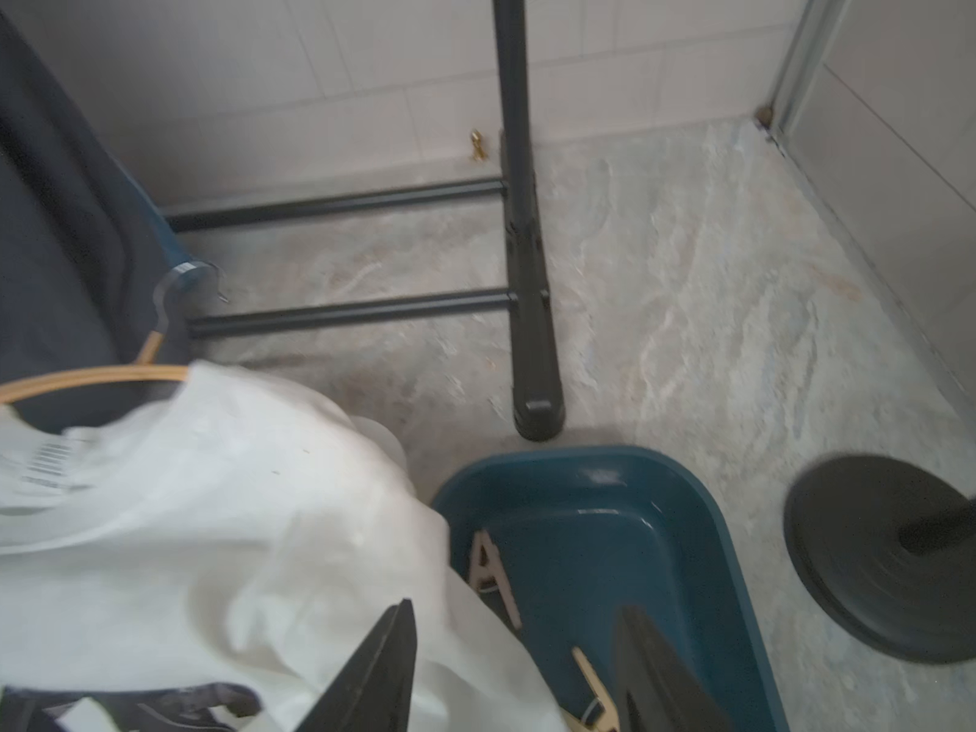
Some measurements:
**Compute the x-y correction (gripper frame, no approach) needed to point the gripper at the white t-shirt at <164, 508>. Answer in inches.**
left: 6.7 inches, down: 1.9 inches

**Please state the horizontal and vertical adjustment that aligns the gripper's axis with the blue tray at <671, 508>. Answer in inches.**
right: 3.8 inches, down: 3.4 inches

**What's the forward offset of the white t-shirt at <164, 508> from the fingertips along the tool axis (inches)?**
3.5 inches

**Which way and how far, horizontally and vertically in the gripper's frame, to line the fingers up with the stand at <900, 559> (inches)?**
right: 8.9 inches, down: 4.1 inches

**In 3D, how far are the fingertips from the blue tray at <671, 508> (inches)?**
7.4 inches

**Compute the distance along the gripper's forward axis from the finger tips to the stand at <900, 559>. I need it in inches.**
4.4 inches

